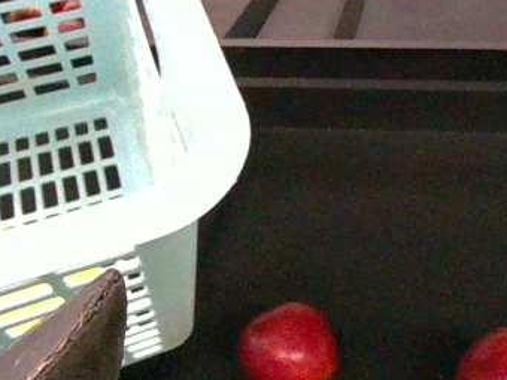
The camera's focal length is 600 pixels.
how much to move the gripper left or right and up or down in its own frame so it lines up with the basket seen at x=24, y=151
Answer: left 21.2 centimetres; down 12.6 centimetres
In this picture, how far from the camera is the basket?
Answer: 40.5 centimetres
